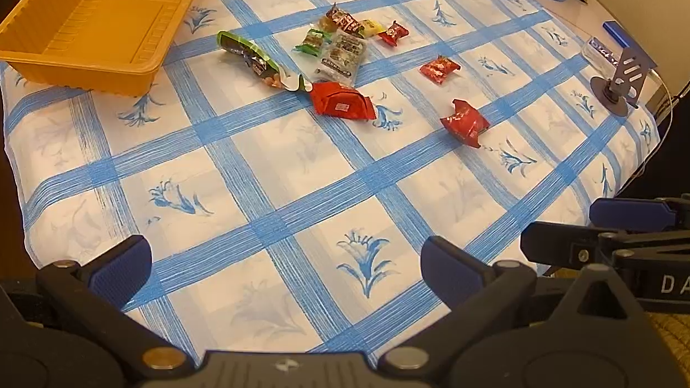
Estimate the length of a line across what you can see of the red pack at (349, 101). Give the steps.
Actual size ≈ 6.8 cm
Edges: (309, 95), (374, 106)
Size in the image = √((374 - 309)² + (106 - 95)²) = 66 px
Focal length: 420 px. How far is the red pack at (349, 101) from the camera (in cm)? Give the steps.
Distance = focal length · actual size / size in the image = 420 · 6.8 / 66 = 43.3 cm
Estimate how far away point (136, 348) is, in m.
0.06
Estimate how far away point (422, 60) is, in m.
0.51
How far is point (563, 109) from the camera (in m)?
0.49
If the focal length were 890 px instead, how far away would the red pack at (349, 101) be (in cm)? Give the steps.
Distance = focal length · actual size / size in the image = 890 · 6.8 / 66 = 91.7 cm
